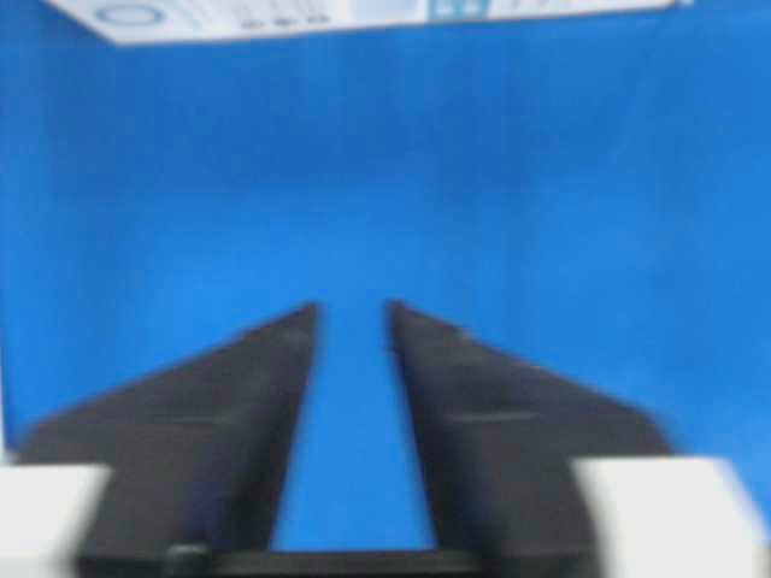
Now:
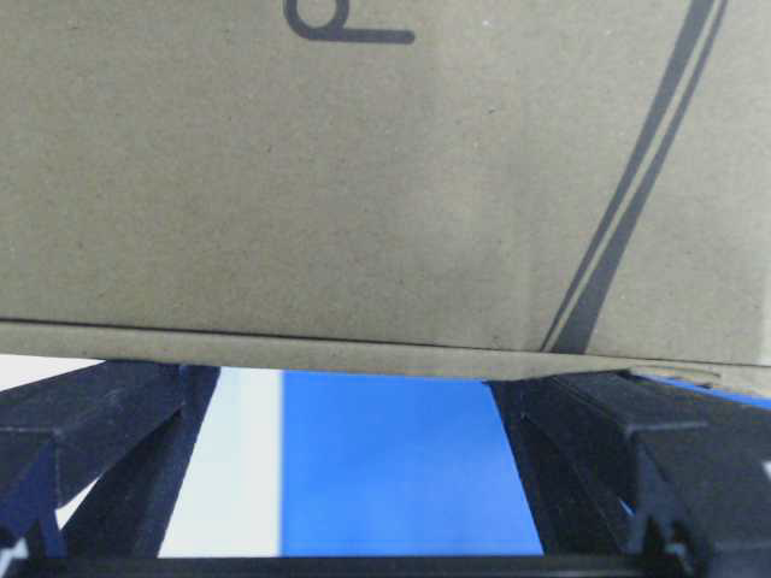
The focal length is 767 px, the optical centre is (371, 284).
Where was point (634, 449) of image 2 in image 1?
on the gripper
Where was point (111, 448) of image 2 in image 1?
on the gripper
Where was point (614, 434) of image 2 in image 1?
on the gripper
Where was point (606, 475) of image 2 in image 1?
on the gripper
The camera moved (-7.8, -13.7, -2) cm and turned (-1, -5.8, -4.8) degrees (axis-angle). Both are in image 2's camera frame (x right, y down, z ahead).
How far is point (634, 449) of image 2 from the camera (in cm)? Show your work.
Match in image 1: it moves with the camera, so can't triangulate
Estimated depth ≈ 8.9 cm
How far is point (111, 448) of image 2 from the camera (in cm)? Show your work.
Match in image 1: it moves with the camera, so can't triangulate
Estimated depth ≈ 10.3 cm
